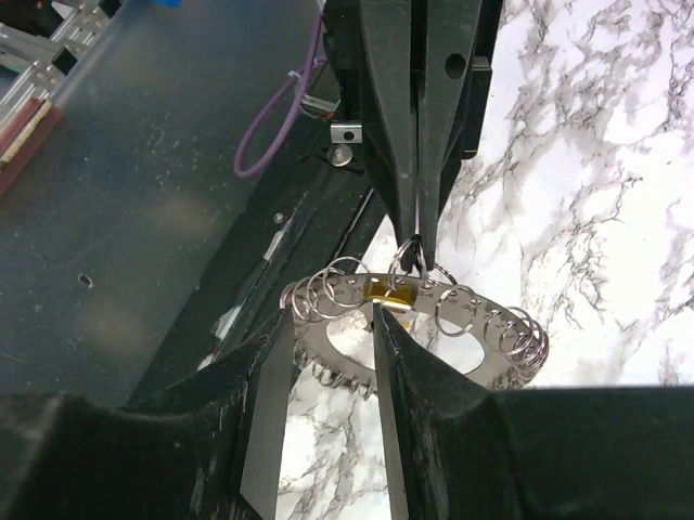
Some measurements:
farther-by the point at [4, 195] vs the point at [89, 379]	11.1 cm
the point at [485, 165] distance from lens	46.1 cm
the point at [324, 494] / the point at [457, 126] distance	33.5 cm
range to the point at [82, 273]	50.4 cm
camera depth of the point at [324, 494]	38.0 cm
